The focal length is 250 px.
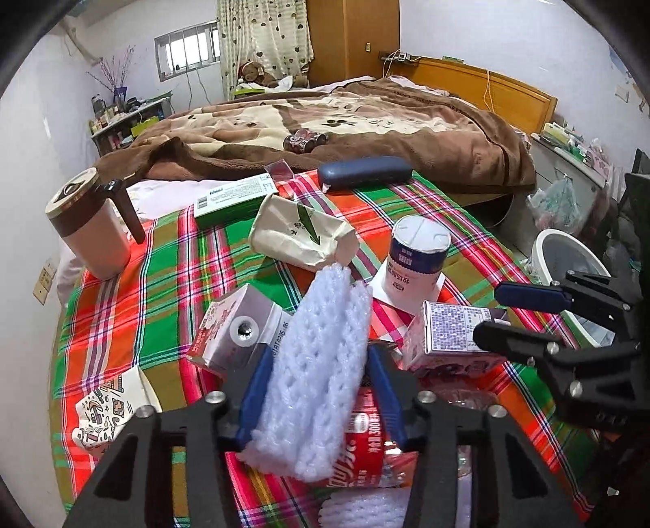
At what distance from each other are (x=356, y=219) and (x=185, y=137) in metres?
0.77

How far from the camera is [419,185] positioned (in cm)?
33.8

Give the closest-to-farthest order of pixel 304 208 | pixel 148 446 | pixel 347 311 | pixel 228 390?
1. pixel 148 446
2. pixel 228 390
3. pixel 347 311
4. pixel 304 208

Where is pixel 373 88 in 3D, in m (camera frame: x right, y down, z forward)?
(0.348, -1.331, 1.285)

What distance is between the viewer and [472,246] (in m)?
0.25

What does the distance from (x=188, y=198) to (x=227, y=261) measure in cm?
33.6

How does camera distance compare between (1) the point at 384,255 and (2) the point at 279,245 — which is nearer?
(2) the point at 279,245

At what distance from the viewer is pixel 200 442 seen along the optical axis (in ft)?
0.17

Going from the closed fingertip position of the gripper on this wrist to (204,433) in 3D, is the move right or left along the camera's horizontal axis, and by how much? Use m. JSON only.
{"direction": "left", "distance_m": 0.033}

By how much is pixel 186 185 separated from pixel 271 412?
24.09 inches

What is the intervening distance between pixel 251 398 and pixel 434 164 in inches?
28.08

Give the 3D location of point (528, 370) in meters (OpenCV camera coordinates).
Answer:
(0.181, 0.075, 0.154)

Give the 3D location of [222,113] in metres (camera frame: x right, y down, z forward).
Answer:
(-0.517, -0.882, 0.992)

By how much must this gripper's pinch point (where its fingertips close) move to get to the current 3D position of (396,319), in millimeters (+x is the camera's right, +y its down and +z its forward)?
(61, -7, 66)

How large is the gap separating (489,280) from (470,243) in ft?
0.17

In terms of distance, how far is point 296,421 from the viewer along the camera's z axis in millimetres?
80

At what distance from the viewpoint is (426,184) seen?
1.127ft

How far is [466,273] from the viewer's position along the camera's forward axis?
8.77 inches

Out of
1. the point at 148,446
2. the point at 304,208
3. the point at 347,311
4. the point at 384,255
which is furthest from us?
the point at 384,255

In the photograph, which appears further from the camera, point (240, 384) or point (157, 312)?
point (157, 312)

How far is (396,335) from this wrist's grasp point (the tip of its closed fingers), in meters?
0.08

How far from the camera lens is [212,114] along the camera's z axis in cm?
101.7

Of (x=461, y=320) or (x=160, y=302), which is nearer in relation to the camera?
(x=461, y=320)

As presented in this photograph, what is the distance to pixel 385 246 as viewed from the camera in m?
0.25

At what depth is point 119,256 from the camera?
0.798 ft

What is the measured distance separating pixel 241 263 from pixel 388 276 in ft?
0.47

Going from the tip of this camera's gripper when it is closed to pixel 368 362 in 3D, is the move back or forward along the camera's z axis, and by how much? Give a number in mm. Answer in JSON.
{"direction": "back", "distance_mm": 22}
